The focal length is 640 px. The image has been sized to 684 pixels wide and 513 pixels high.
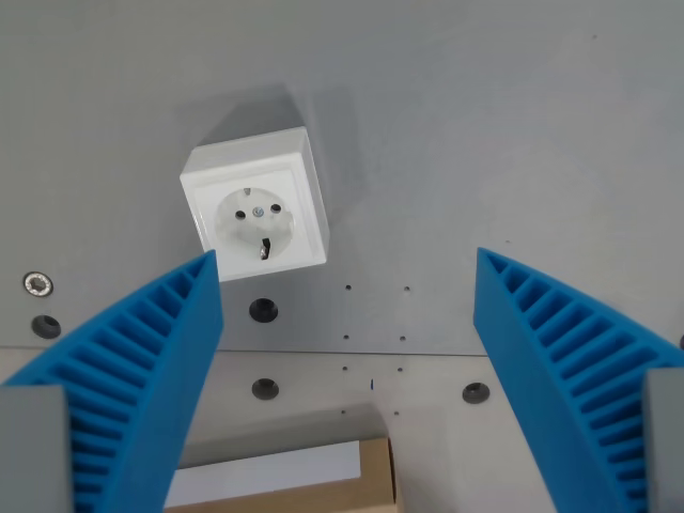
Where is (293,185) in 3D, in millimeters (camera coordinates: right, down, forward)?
(-25, -38, 314)

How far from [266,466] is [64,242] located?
0.645 ft

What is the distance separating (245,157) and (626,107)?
20.5 cm

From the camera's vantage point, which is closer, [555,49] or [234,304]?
[555,49]

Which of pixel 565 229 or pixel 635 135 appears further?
pixel 565 229

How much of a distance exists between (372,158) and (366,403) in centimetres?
17.1

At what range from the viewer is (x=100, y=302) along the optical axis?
1.310 ft

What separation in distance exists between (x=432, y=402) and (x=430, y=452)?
0.04 metres

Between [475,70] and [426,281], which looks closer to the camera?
[475,70]

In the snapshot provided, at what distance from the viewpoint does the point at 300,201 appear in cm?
32.0

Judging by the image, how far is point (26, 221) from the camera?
14.74 inches

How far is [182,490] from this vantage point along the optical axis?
0.44 metres

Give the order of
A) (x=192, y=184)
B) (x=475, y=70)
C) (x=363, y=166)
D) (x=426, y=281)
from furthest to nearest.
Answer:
(x=426, y=281) > (x=363, y=166) > (x=475, y=70) > (x=192, y=184)

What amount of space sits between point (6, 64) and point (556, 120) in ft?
0.95

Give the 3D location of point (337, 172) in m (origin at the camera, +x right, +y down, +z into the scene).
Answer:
(-0.005, -0.051, 0.363)

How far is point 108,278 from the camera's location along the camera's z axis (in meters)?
0.39

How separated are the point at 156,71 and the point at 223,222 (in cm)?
8.7

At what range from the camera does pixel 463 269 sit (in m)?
0.39

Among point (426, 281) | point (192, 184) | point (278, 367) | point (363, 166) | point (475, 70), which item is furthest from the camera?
point (278, 367)

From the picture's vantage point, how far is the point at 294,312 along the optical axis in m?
0.40

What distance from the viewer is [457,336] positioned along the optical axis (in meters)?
0.41

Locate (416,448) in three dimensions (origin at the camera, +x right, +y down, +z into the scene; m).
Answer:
(0.050, 0.130, 0.455)

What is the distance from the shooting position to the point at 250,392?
0.43 metres
